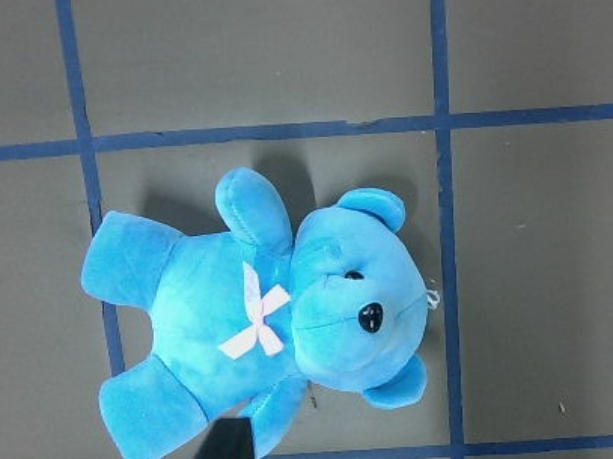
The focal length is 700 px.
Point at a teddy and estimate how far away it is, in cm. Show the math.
Pixel: (276, 315)
Opposite edges: (214, 193), (290, 426)
Size in pixels = sqrt((290 - 214)**2 + (426 - 193)**2) = 245 px
Actual size ~ 15.3 cm
Depth = focal length * actual size / size in pixels = 700 * 15.3 / 245 = 43.7 cm
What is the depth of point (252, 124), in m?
0.463
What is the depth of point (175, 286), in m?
0.427
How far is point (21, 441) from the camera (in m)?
0.495
